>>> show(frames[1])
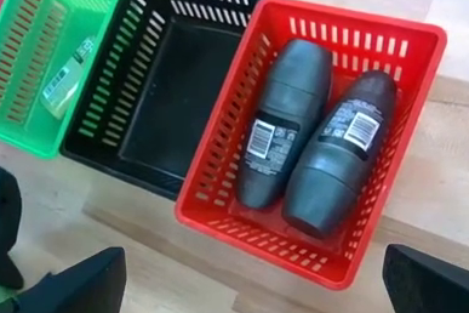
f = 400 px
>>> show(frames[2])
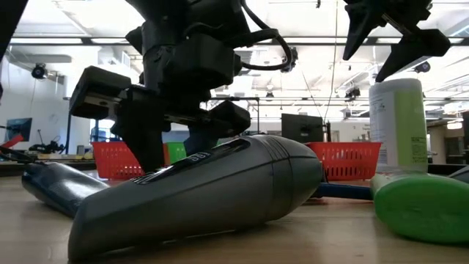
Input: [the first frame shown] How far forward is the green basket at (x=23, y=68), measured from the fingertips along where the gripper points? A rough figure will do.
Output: approximately 280 millimetres
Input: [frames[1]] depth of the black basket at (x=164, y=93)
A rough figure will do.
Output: approximately 329 millimetres
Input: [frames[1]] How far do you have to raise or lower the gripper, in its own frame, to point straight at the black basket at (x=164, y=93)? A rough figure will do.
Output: 23 millimetres up
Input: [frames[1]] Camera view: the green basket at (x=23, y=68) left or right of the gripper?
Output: left
